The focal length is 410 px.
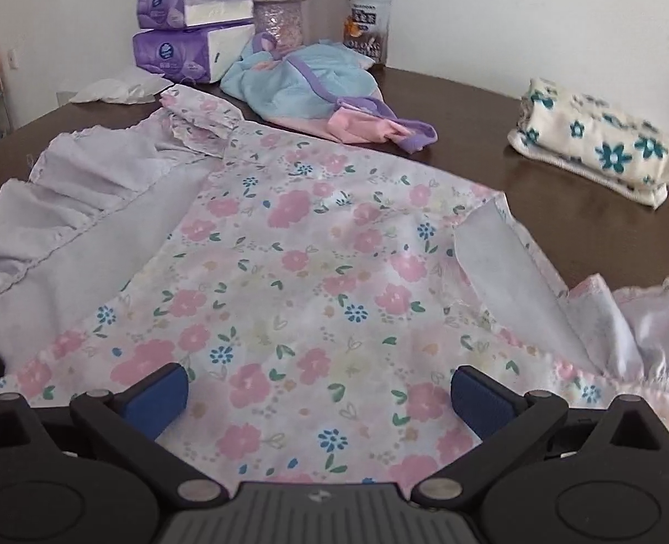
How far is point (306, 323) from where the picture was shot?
0.600ft

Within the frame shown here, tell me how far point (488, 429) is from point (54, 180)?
299 mm

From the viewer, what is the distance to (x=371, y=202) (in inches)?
9.86

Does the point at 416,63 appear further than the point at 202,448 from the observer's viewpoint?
Yes

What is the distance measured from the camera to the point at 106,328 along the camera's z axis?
0.549 ft

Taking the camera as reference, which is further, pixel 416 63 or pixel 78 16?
pixel 78 16

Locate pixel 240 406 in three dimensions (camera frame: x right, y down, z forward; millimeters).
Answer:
(-35, 51, 149)

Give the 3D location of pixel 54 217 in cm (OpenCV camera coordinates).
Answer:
(-18.2, -3.6, 22.4)

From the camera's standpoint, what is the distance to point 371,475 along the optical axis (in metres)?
0.132

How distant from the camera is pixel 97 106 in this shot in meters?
0.417

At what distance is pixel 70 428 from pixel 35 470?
2.6 cm

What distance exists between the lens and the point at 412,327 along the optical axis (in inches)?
7.27

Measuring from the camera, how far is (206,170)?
273 millimetres

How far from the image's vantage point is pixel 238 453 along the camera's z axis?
13.4cm

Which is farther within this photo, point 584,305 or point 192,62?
point 192,62

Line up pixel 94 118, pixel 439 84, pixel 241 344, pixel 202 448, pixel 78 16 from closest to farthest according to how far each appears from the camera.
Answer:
pixel 202 448 → pixel 241 344 → pixel 94 118 → pixel 439 84 → pixel 78 16

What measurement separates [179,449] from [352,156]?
216mm

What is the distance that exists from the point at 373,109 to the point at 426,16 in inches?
10.43

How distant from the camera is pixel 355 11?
48.0cm

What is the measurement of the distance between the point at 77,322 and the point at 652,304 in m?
0.282

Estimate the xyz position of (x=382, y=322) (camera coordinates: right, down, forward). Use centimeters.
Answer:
(2.2, 2.3, 18.6)

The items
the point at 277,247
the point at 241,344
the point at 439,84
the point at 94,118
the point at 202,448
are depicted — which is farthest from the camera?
the point at 439,84

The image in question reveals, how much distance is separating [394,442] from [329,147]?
0.209 meters
